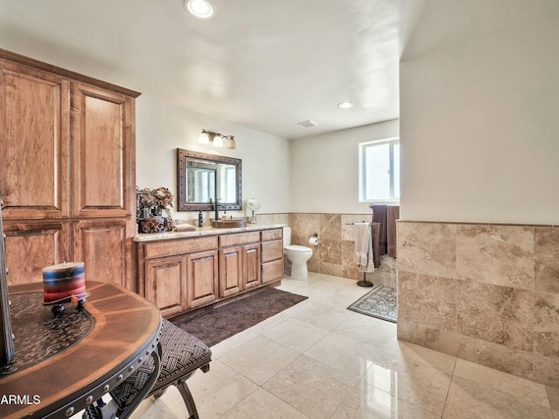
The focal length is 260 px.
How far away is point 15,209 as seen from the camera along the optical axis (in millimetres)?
1739

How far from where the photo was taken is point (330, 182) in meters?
4.20

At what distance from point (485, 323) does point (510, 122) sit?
56.2 inches

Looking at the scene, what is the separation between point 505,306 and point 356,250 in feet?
6.12

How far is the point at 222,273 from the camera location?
2.89 meters

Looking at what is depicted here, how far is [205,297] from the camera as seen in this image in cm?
273

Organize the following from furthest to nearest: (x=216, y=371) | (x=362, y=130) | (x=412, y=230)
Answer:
(x=362, y=130) → (x=412, y=230) → (x=216, y=371)

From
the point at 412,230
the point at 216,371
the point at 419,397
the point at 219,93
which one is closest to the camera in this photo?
the point at 419,397

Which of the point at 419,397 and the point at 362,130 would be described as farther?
the point at 362,130

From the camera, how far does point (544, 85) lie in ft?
5.38

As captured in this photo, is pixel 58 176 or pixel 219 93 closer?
pixel 58 176

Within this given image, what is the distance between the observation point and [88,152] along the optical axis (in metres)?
2.04

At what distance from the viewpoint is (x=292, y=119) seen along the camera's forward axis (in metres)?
3.58

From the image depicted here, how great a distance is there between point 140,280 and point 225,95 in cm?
203

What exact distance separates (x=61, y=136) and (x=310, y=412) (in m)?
2.48

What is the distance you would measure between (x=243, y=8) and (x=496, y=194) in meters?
2.10

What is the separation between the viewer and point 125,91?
2210 mm

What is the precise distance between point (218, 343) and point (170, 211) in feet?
5.32

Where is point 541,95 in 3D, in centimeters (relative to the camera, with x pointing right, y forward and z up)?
(172, 165, 75)

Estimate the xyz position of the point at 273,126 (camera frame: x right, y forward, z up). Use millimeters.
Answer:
(-86, 3909, 1271)

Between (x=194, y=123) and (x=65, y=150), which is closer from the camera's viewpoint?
(x=65, y=150)

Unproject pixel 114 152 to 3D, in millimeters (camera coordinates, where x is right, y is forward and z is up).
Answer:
(-1372, 2162, 474)

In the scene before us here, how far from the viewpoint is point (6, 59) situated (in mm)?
1707
